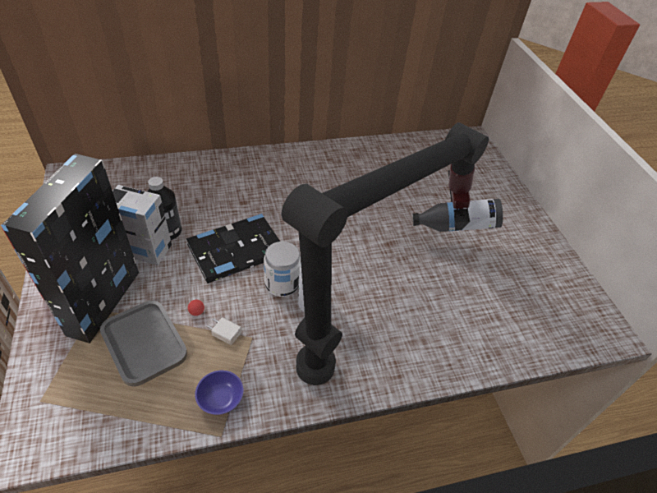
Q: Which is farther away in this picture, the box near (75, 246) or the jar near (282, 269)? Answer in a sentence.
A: From the camera's viewpoint, the farther of the box near (75, 246) and the jar near (282, 269) is the jar.
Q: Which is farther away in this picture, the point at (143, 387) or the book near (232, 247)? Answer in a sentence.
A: From the camera's viewpoint, the farther of the point at (143, 387) and the book near (232, 247) is the book near (232, 247).
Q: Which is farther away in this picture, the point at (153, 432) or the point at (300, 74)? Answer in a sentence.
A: From the camera's viewpoint, the farther of the point at (153, 432) and the point at (300, 74) is the point at (300, 74).
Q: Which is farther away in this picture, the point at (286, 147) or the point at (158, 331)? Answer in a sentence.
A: From the camera's viewpoint, the farther of the point at (286, 147) and the point at (158, 331) is the point at (286, 147).
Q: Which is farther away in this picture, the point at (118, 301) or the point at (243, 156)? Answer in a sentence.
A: From the camera's viewpoint, the farther of the point at (118, 301) and the point at (243, 156) is the point at (243, 156).
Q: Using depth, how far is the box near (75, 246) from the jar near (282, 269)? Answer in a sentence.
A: The real-world distance between the box near (75, 246) and the jar near (282, 269) is approximately 37.8 cm.
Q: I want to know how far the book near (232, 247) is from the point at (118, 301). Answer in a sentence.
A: The 3D distance between the book near (232, 247) and the point at (118, 301) comes to 26.5 cm.
